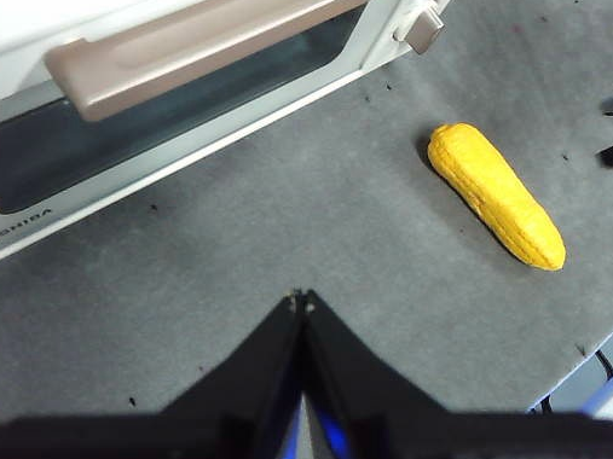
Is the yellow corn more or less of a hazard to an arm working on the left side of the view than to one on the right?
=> less
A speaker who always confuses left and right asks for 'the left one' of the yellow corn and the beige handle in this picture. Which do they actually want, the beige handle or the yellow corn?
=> the yellow corn
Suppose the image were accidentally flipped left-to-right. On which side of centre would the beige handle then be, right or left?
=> right
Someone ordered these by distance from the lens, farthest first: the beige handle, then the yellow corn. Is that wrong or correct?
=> wrong
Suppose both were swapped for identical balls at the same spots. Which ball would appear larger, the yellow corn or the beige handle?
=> the beige handle
